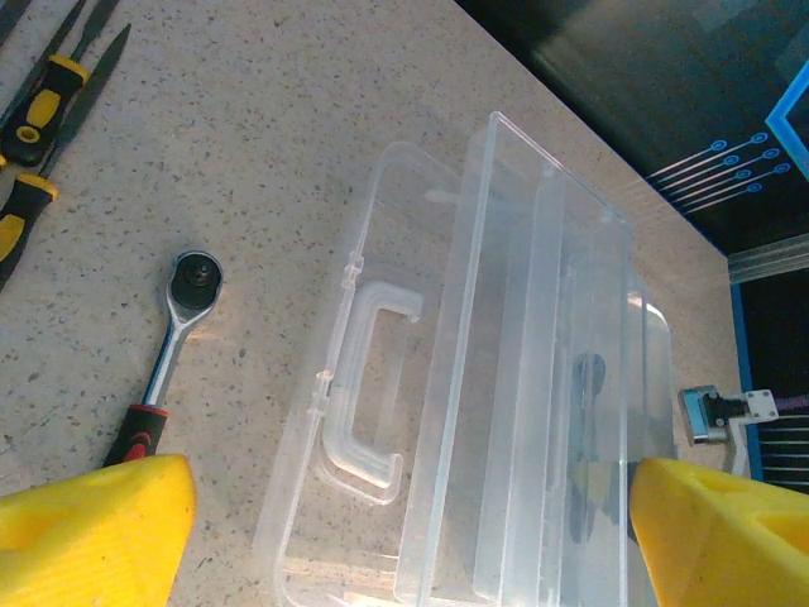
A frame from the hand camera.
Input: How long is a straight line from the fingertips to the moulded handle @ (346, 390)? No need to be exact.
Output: 21 cm
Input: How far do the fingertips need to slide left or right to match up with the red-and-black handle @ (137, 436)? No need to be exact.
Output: 12 cm to the left
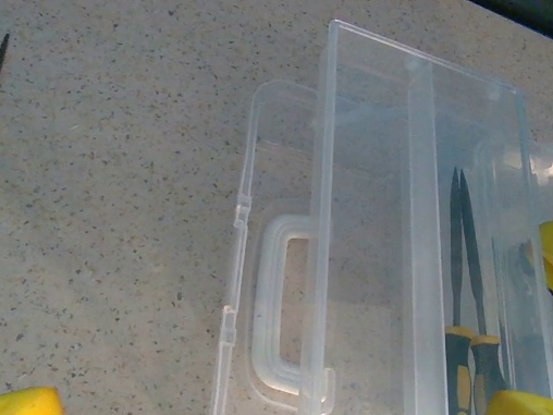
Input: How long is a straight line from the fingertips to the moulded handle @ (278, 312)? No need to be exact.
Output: 20 cm
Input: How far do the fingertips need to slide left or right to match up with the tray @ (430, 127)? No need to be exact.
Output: 8 cm to the right
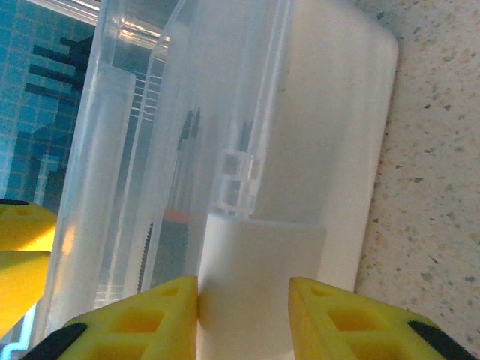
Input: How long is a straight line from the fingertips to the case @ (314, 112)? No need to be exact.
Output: 7 cm
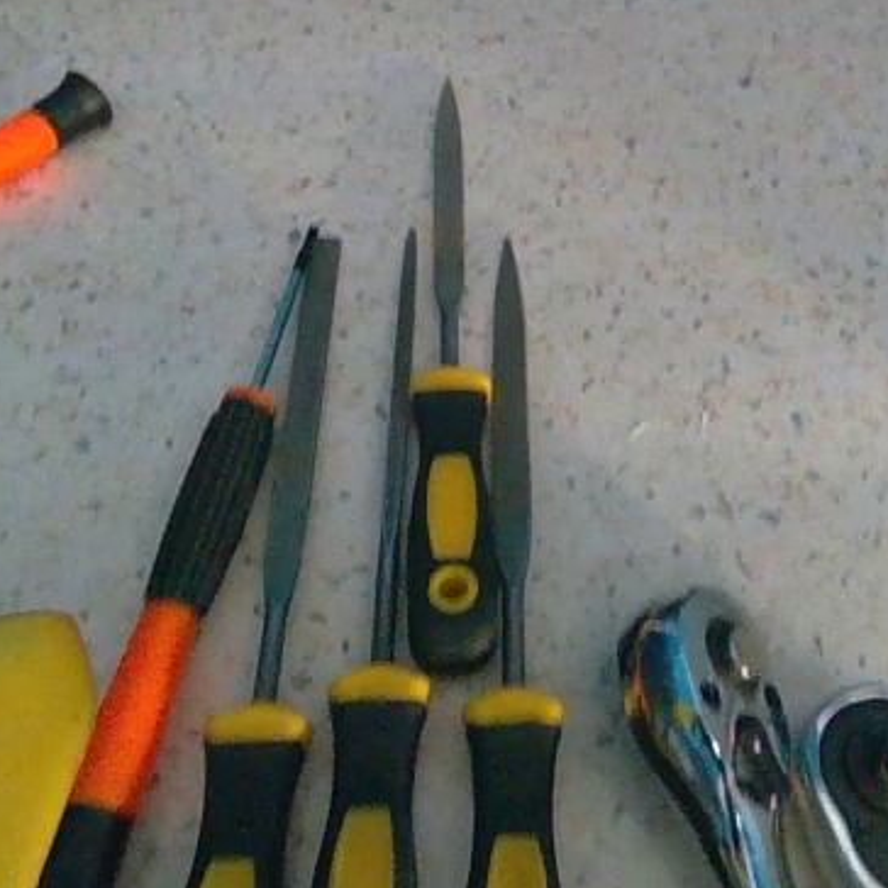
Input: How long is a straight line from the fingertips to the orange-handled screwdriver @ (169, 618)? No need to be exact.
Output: 9 cm
